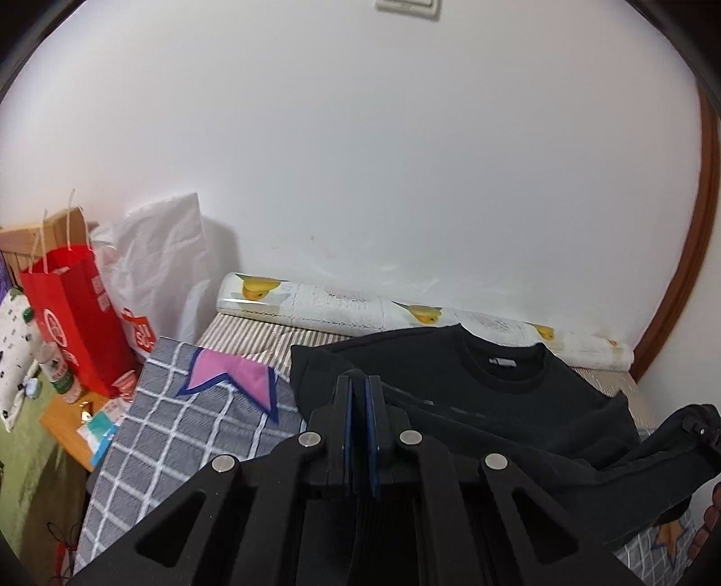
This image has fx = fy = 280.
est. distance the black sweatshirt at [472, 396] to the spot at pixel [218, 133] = 0.519 m
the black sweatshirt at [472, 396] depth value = 0.304 m
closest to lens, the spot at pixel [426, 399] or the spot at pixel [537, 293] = the spot at pixel [426, 399]
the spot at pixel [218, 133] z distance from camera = 0.325 m
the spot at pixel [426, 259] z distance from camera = 0.425 m
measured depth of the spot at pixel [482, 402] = 0.299 m
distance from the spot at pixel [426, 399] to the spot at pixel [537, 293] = 0.325 m
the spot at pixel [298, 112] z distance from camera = 0.312 m
